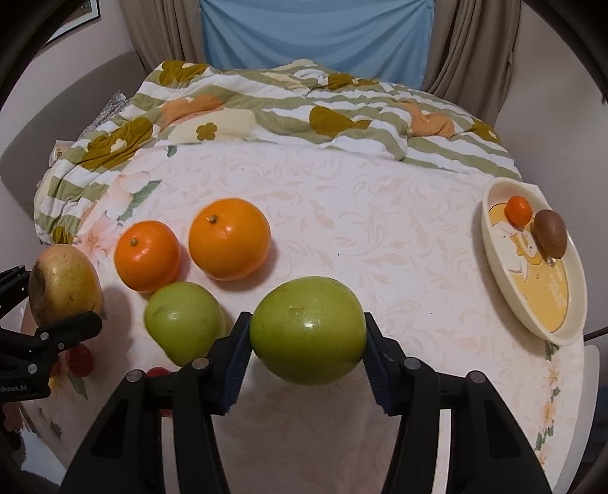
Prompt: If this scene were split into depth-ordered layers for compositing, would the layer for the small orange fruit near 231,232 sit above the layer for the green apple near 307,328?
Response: No

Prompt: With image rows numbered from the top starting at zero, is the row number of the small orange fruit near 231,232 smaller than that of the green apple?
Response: Yes

